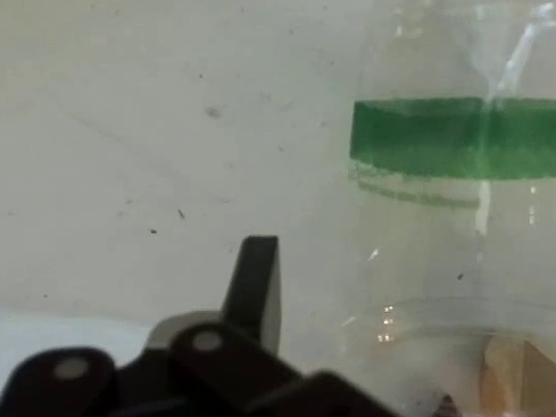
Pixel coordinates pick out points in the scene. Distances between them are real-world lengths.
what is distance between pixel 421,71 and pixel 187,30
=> 70mm.
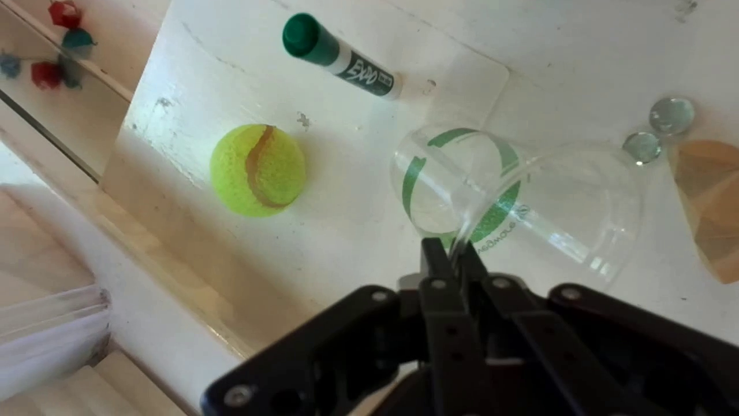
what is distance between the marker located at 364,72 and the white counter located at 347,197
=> 101mm.
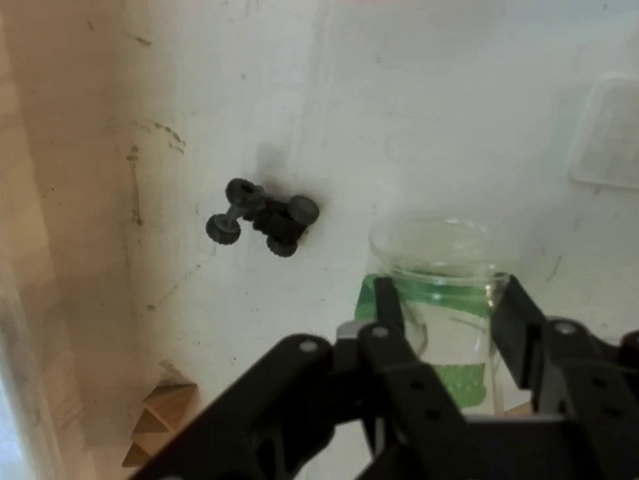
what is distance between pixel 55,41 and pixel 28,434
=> 144mm.
